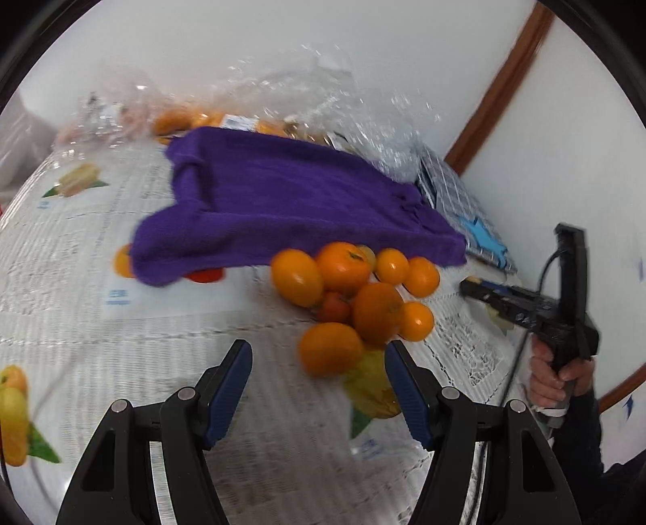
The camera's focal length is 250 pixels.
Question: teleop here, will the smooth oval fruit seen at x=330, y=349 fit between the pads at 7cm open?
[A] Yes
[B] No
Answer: A

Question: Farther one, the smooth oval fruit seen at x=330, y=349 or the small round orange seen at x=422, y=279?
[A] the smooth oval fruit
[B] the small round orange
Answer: B

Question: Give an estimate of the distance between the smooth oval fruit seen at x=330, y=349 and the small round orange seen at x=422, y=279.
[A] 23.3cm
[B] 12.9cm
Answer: B

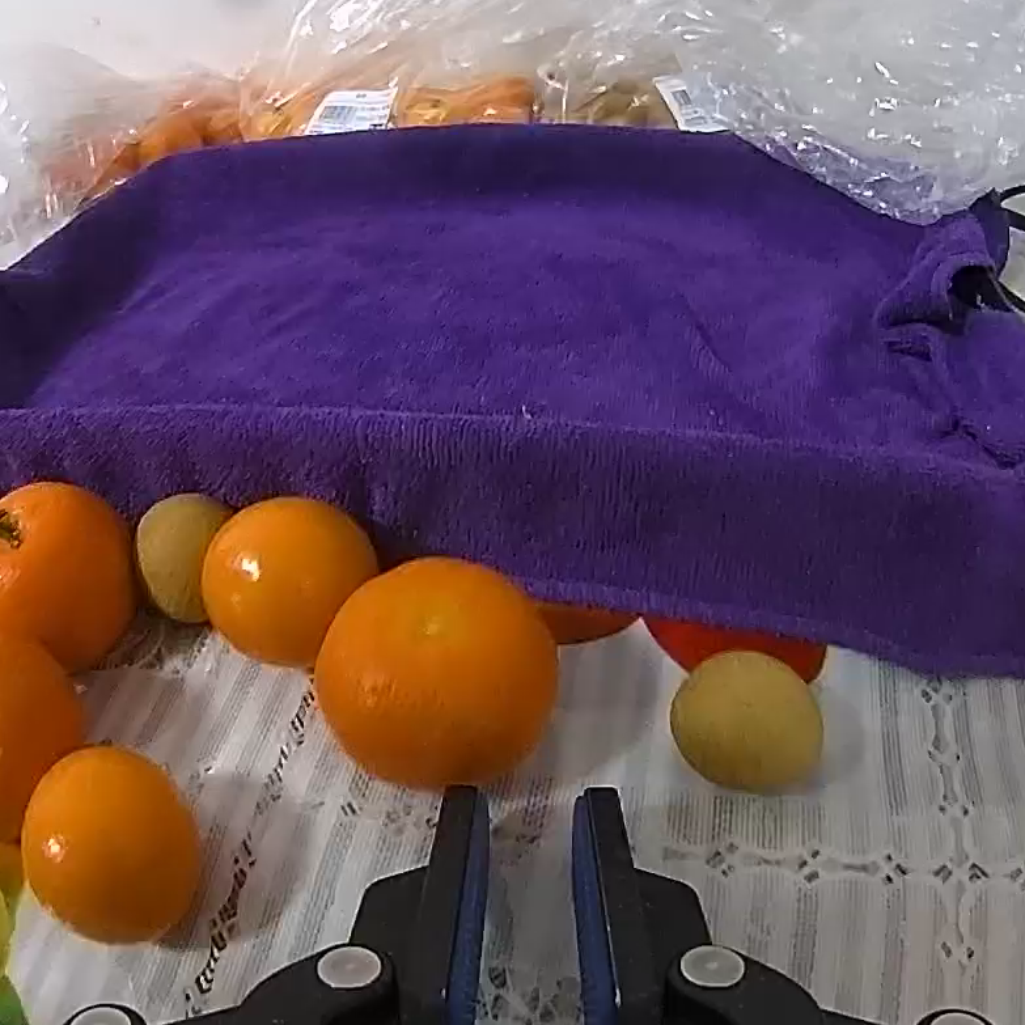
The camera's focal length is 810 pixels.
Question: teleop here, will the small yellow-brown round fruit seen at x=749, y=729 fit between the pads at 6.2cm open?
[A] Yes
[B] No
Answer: A

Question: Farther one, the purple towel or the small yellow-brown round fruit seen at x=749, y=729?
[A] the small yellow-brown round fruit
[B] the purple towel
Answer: B

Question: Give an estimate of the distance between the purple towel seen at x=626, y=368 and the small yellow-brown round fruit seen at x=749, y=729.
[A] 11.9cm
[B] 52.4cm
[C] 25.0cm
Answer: A

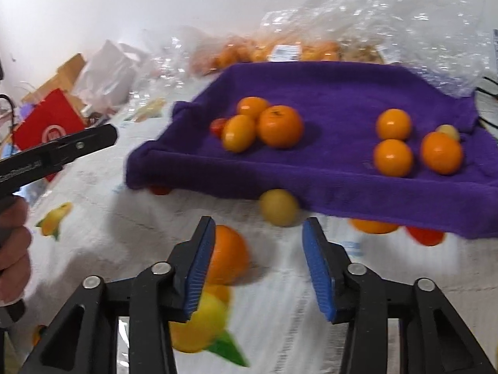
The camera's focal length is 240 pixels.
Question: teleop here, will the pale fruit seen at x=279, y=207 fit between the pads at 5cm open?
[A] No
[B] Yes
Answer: B

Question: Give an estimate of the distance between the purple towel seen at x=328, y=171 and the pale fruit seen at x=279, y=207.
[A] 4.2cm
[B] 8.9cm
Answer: A

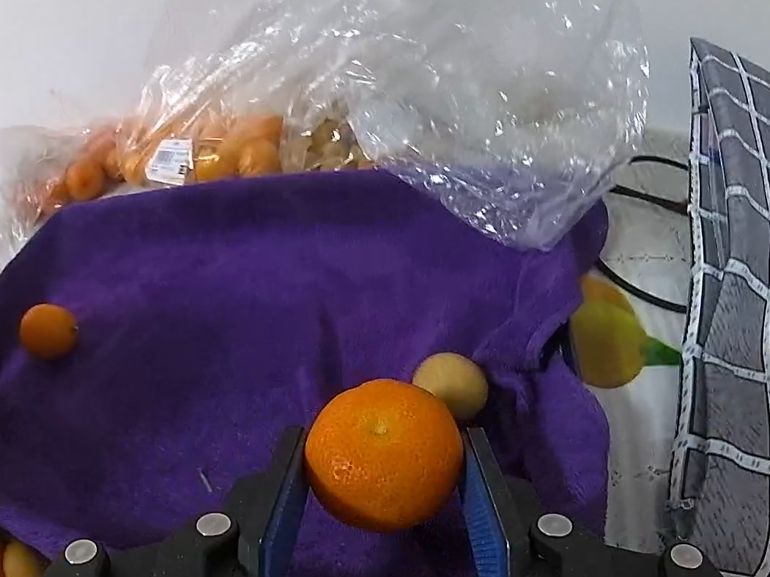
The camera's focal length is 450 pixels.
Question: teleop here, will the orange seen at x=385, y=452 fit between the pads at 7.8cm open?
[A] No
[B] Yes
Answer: B

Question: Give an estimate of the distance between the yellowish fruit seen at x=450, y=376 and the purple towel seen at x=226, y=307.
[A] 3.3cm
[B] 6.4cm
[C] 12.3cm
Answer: C

